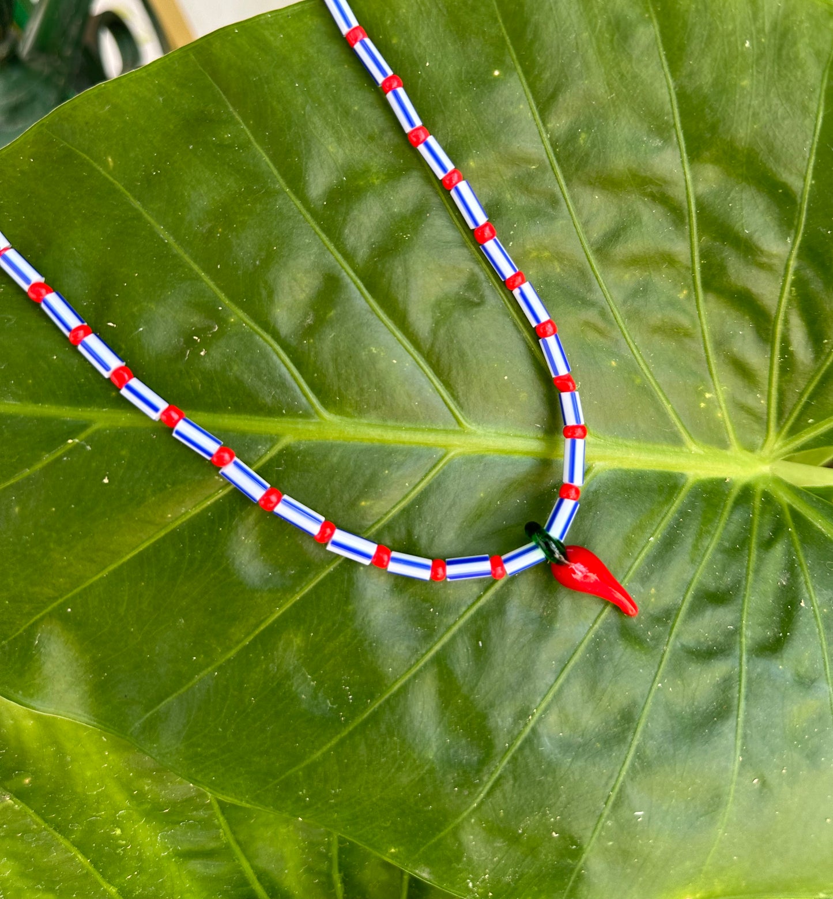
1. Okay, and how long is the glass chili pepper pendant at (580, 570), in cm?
around 2.5 centimetres
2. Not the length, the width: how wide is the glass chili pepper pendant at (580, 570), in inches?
around 0.3 inches
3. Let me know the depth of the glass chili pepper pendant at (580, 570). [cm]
around 17.3 centimetres
